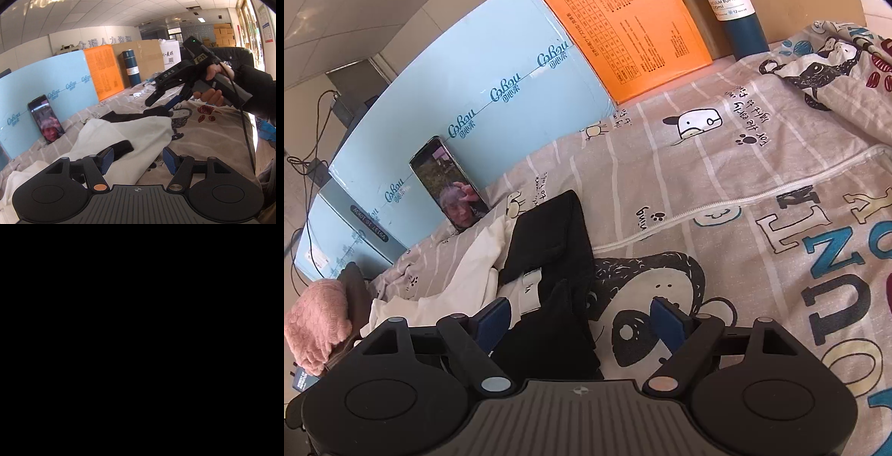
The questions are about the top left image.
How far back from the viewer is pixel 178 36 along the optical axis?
4.996 meters

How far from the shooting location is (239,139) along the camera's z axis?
0.173 m

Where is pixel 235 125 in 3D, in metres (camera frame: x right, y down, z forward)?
(0.195, 0.013, 0.208)

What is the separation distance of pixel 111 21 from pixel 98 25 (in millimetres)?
523

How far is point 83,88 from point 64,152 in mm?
303

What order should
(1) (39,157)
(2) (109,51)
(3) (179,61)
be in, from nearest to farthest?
1. (1) (39,157)
2. (2) (109,51)
3. (3) (179,61)

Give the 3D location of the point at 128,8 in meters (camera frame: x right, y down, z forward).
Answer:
(-0.315, -3.428, 2.903)

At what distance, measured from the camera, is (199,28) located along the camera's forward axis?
13.830 feet

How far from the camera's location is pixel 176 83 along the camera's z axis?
0.242 metres

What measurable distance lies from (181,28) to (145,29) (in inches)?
68.69

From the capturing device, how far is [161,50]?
0.867 metres

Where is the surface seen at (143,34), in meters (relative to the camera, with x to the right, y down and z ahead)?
(0.256, -4.259, 5.562)

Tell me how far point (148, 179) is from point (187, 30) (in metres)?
6.451

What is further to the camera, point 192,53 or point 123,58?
point 123,58

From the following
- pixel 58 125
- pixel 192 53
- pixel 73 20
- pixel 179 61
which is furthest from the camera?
pixel 73 20

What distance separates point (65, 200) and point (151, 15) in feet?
18.788

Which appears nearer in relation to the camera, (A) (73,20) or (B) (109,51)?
(B) (109,51)

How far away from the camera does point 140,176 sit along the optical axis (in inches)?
6.71

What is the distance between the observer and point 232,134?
0.190 meters

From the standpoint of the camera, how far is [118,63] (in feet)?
2.217

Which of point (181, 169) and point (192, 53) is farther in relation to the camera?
point (192, 53)

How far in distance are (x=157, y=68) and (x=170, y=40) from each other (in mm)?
334

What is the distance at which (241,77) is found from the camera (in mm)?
196
